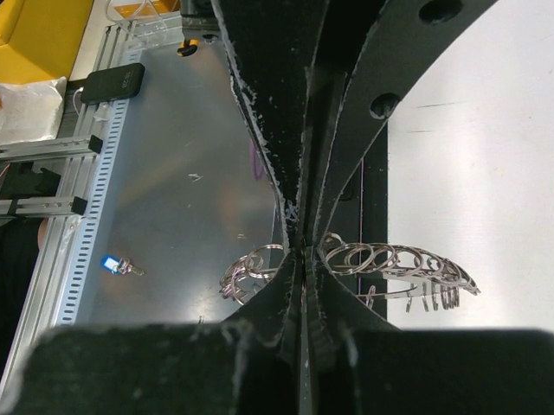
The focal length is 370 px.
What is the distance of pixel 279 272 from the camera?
114 millimetres

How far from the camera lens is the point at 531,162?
44.5 centimetres

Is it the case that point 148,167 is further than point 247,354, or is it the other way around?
point 148,167

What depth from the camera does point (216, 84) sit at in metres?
0.687

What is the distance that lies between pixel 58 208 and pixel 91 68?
1.084 feet

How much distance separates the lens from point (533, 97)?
1.541 ft

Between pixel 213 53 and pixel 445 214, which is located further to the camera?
pixel 213 53

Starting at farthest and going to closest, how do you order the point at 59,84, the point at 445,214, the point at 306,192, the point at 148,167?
the point at 59,84 → the point at 148,167 → the point at 445,214 → the point at 306,192

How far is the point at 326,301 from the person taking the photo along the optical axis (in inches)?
3.56

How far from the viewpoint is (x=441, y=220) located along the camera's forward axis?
18.31 inches

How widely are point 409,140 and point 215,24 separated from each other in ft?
1.417

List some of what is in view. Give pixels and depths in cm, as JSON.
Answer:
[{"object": "silver metal sheet", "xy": [174, 199], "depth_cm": 63.6}, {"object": "blue tag", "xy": [112, 266], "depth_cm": 63.7}]

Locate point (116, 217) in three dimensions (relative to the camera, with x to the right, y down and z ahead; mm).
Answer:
(-276, 17, 670)

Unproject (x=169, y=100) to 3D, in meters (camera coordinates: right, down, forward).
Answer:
(-0.200, -0.200, 0.718)

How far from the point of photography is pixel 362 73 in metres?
0.092

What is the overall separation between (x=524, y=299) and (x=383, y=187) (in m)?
0.219

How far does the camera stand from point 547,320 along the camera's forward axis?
1.274 ft

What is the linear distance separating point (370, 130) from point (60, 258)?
2.352ft
